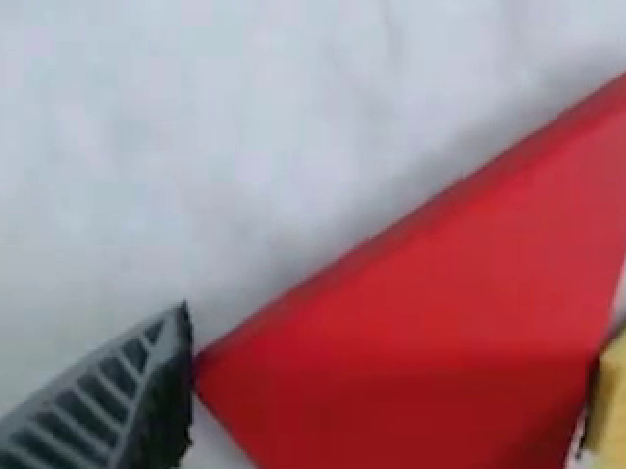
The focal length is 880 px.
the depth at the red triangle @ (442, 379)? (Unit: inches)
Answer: approx. 4.5 inches
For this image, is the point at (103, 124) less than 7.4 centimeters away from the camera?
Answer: no
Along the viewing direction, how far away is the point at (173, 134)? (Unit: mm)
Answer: approx. 111 millimeters
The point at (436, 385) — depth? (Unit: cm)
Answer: approx. 11.5 centimeters
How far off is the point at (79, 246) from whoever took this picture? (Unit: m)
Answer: approx. 0.116 meters
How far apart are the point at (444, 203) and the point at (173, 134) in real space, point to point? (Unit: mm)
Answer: approx. 35 millimeters
